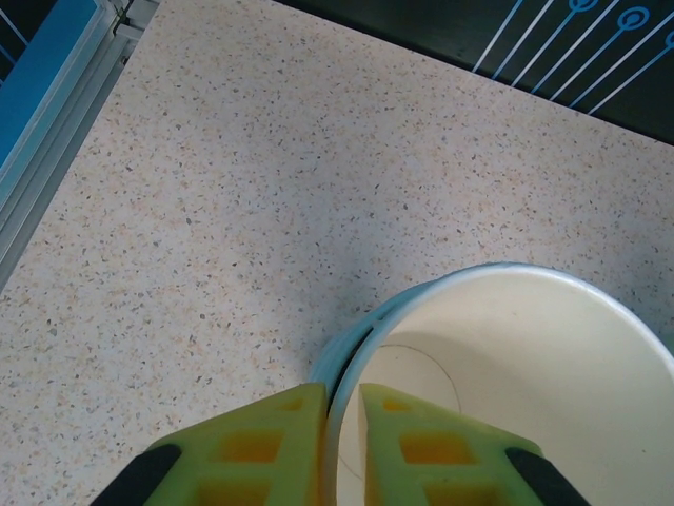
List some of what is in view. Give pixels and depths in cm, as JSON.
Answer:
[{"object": "topmost stacked cup", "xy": [506, 357], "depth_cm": 13.5}]

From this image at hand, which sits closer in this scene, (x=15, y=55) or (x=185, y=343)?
(x=185, y=343)

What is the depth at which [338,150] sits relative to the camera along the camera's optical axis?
0.314 m

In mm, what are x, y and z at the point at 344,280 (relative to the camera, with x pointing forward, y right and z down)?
(289, 6, 20)

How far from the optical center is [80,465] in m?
0.238

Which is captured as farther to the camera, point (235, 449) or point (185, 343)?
point (185, 343)

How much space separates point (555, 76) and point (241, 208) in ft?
0.906

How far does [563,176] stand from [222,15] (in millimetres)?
310

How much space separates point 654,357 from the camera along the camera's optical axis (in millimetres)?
94

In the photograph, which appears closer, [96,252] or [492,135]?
[96,252]

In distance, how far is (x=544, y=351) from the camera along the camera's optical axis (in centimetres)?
12.1

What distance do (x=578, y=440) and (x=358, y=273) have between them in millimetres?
188

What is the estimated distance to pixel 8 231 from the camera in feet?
0.903

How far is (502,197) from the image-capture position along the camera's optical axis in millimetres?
324

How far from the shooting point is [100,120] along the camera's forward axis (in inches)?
11.54

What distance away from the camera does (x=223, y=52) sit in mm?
322

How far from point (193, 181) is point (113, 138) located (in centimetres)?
6.6

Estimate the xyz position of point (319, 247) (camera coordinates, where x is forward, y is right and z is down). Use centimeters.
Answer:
(29.3, -1.2, -0.4)
